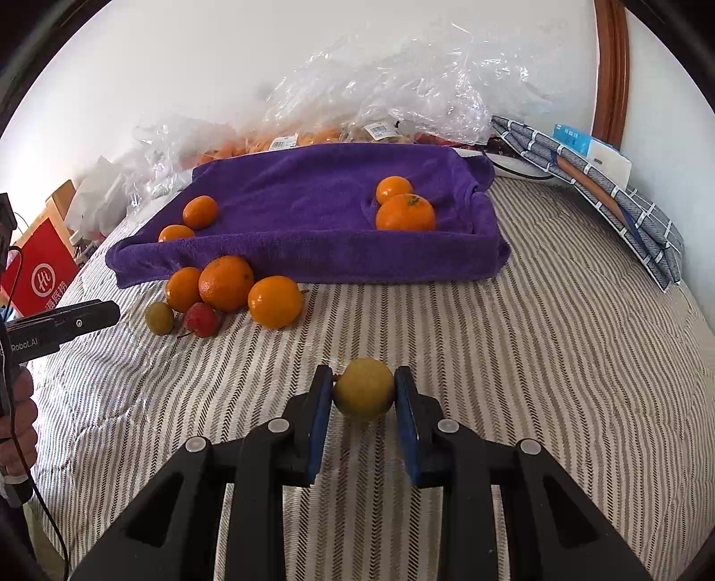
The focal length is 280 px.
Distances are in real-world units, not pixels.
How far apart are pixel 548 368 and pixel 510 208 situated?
19.5cm

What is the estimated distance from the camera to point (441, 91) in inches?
11.88

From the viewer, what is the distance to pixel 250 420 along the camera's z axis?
0.416 ft

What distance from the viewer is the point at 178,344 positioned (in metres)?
0.163

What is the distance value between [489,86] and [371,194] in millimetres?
222

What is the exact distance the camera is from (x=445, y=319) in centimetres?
16.5

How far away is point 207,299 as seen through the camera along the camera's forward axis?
0.165 m

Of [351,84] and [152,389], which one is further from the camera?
[351,84]

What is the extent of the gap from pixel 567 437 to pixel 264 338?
7.41 inches

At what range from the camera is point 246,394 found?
13.8cm

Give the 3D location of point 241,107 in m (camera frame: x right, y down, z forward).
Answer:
(-0.231, -0.374, 0.391)

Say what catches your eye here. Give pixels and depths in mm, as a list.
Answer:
- green fruit (363, 388): 108 mm
- towel (313, 197): 272 mm

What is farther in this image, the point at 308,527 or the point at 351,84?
the point at 351,84

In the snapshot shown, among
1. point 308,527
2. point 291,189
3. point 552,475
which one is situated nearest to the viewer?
point 552,475

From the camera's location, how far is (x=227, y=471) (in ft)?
0.206

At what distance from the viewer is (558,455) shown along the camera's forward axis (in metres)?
0.099

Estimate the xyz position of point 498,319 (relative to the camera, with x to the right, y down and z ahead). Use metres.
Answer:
(0.087, 0.010, 0.161)

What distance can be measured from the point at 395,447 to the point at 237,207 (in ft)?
0.943
